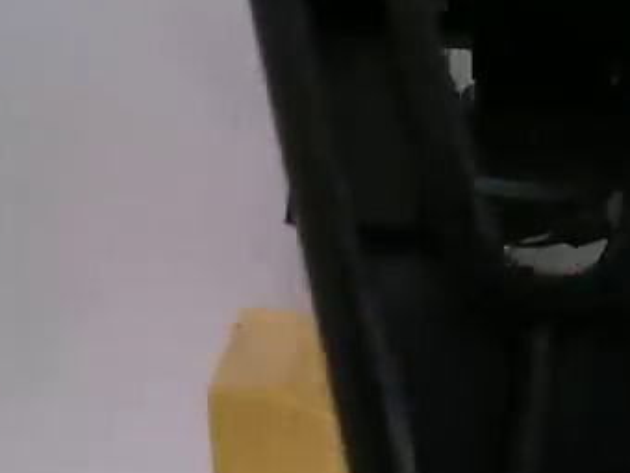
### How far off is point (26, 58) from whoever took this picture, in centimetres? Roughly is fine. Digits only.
33

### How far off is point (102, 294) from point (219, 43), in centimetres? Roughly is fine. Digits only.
17

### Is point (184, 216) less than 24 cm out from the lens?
No.

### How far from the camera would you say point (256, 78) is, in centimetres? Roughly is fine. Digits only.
44

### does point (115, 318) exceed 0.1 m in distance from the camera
Yes.

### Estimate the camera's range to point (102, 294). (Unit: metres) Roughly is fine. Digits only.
0.33

